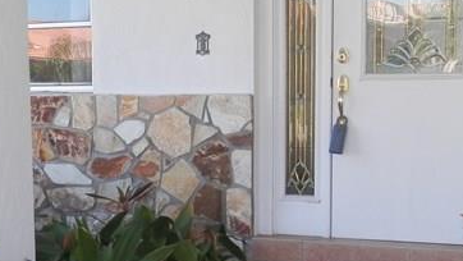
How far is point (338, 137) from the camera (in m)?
5.396
